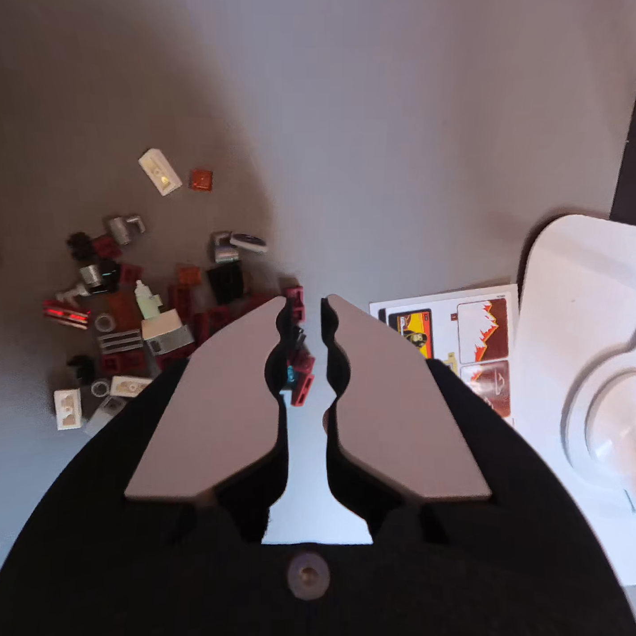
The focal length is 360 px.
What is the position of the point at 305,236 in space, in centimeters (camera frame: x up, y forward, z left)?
(3.7, 16.5, 0.6)

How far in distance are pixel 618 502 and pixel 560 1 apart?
28.7cm

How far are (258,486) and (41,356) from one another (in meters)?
0.125

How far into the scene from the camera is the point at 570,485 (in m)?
0.219

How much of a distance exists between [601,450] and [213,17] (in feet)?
0.964

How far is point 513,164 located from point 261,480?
0.199 metres

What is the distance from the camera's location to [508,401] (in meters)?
0.202

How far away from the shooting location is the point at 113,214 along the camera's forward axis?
144 mm

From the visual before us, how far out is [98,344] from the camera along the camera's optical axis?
147 mm

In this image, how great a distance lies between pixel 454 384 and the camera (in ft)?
0.288

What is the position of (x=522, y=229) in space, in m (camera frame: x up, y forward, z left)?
(0.047, 0.196, -0.108)

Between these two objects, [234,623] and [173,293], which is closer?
[234,623]

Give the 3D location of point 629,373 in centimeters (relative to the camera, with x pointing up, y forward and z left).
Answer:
(-3.3, 21.4, -18.0)

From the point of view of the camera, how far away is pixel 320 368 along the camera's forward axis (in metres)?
0.174

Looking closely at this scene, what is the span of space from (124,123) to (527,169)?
0.193 meters

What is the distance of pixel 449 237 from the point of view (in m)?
0.185

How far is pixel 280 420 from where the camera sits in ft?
0.253

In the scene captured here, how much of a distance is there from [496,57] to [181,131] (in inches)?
6.15

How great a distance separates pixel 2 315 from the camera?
5.37 inches
